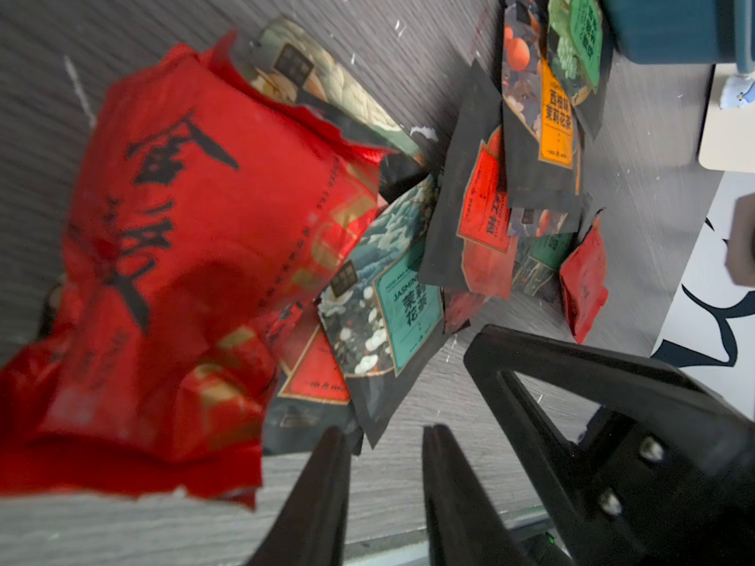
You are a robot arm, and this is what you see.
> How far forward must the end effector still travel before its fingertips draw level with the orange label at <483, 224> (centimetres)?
7.8 cm
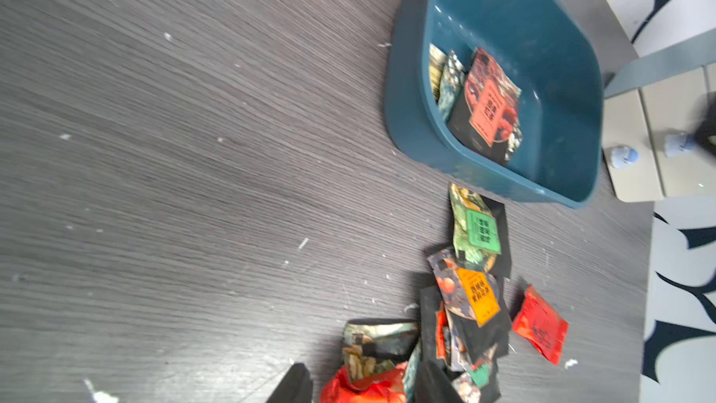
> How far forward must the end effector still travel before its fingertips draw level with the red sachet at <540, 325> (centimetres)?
17.1 cm
